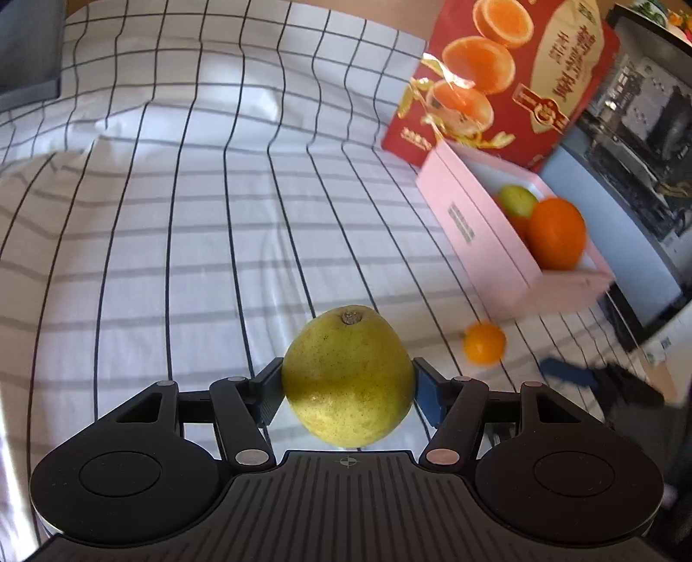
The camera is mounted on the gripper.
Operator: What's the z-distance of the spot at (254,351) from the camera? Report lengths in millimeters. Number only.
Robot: 181
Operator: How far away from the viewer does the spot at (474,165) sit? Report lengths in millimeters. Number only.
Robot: 360
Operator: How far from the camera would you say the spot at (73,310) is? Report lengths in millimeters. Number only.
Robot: 149
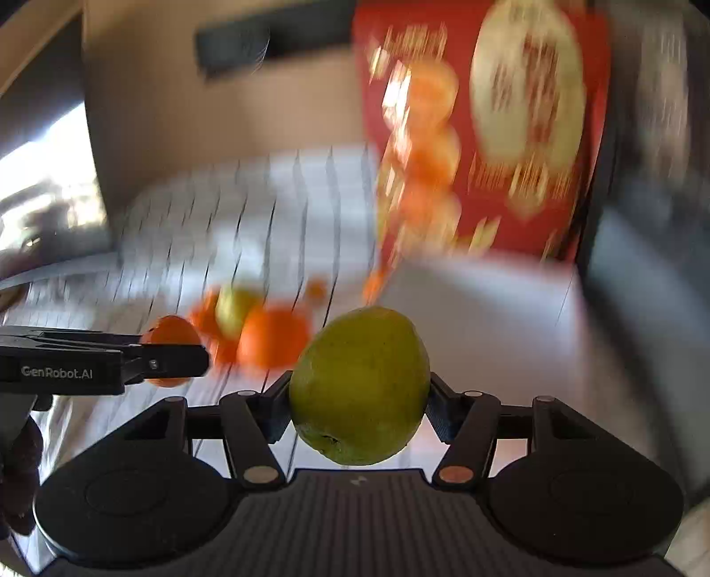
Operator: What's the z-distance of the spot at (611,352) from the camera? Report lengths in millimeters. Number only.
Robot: 280
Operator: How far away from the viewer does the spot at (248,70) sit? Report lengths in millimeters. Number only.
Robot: 330
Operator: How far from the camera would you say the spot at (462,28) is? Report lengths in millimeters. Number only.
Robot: 228
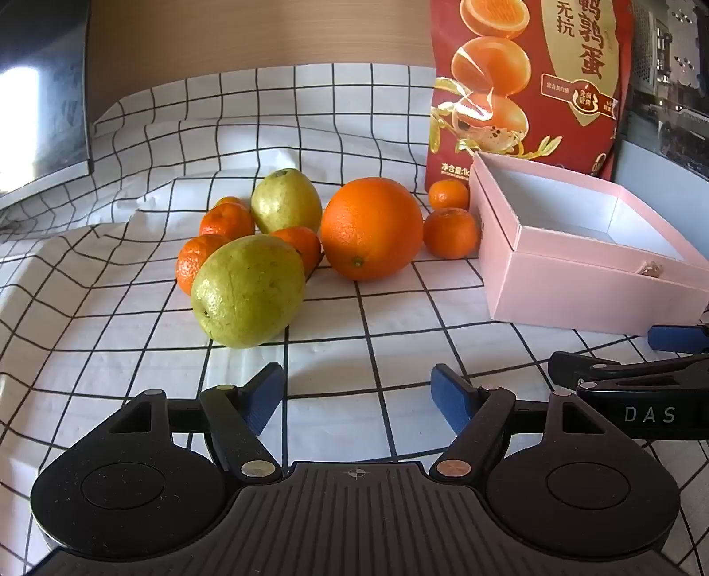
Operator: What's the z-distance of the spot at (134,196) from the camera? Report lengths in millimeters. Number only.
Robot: 312
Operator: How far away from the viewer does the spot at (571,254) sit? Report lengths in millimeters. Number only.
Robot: 161
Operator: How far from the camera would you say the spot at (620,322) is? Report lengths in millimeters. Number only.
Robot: 177
